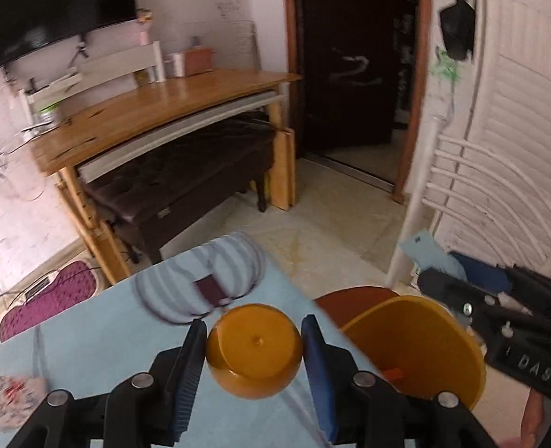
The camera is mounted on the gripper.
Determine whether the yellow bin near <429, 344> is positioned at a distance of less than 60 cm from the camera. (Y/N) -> Y
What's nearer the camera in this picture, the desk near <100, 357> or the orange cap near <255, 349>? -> The orange cap
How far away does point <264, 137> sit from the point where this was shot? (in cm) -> 131.8 cm
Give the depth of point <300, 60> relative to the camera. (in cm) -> 167.5 cm
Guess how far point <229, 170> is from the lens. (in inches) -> 46.9 in
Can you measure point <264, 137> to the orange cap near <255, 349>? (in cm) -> 130.5 cm
